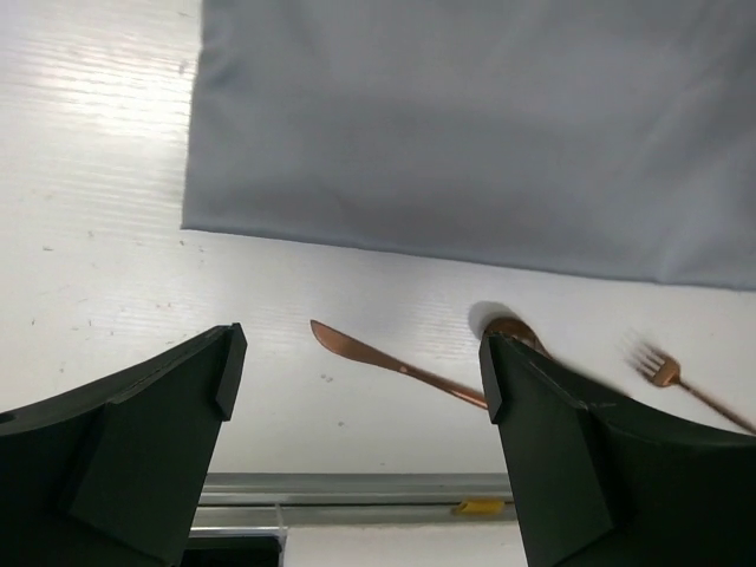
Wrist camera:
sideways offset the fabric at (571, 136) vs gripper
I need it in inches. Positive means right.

+4.9

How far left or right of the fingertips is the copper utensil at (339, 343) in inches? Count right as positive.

-0.8

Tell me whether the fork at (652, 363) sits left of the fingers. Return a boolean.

false

